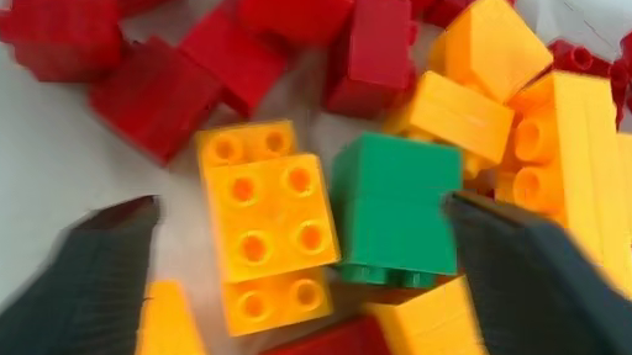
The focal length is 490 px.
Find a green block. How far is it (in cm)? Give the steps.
Position in the image: (384, 168)
Edges: (332, 165), (462, 172)
Span in the image = √((462 - 332)² + (172 - 165)²) = 130 px
Physical span ≈ 3.9 cm
Distance from the camera = focal length × physical span / span in the image = 490 × 3.9 / 130 = 14.7 cm
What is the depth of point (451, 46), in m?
0.168
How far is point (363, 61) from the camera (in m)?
0.146
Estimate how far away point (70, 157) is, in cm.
14.9
